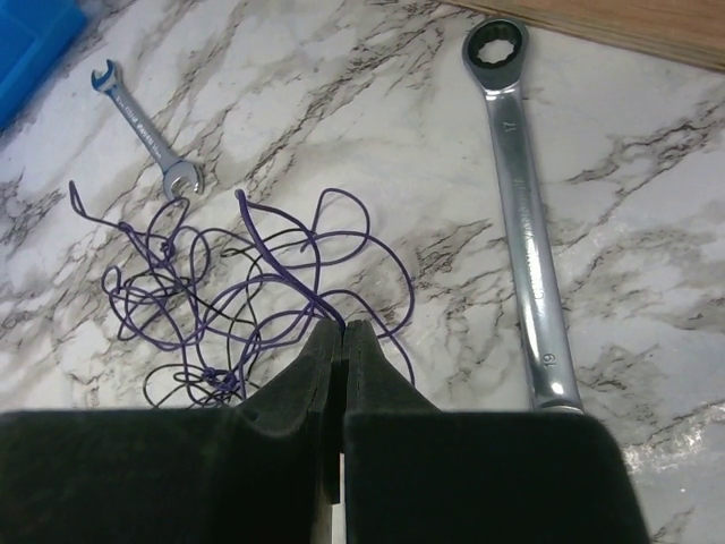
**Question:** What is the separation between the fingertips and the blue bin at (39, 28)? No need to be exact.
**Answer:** It measures 0.35 meters.

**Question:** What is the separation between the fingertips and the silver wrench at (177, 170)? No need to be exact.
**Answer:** It measures 0.20 meters.

